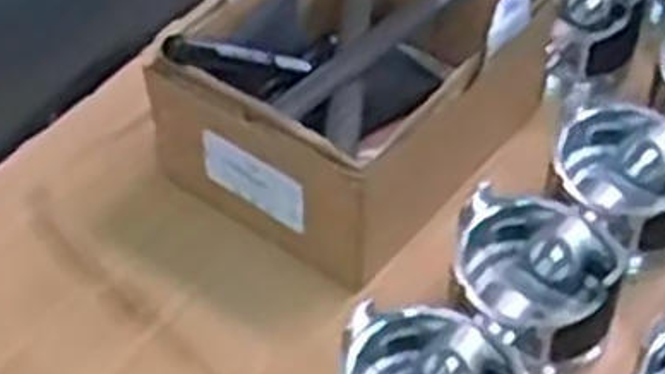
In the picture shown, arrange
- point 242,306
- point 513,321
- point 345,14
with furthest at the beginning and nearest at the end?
point 345,14 > point 242,306 > point 513,321

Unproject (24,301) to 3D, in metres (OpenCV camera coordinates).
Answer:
(-0.171, 0.064, 0.704)

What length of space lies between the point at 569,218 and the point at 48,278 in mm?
291

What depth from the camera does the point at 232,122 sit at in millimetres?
673

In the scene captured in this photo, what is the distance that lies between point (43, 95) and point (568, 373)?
359mm

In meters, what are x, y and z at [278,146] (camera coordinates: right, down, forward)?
(-0.028, -0.021, 0.658)

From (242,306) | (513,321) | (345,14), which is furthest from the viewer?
(345,14)

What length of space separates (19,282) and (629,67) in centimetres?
41.0

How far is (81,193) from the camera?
73.6cm

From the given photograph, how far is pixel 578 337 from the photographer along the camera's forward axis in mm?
623

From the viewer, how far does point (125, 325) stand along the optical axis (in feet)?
2.252

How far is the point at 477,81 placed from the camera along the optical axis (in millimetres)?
686

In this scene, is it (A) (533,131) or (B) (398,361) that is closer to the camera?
(B) (398,361)

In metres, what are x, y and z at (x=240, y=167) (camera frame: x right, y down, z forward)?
(-0.050, -0.011, 0.695)

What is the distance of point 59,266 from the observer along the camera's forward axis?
71.1 centimetres

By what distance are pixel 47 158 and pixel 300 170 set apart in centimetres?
18.0

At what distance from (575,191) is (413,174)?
9.1 cm

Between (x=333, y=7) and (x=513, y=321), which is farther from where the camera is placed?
(x=333, y=7)

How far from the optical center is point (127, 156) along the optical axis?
747mm

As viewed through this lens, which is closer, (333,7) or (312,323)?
(312,323)

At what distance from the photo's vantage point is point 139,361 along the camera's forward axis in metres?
0.673

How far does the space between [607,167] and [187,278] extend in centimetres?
25.4

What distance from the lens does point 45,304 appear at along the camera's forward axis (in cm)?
70.0
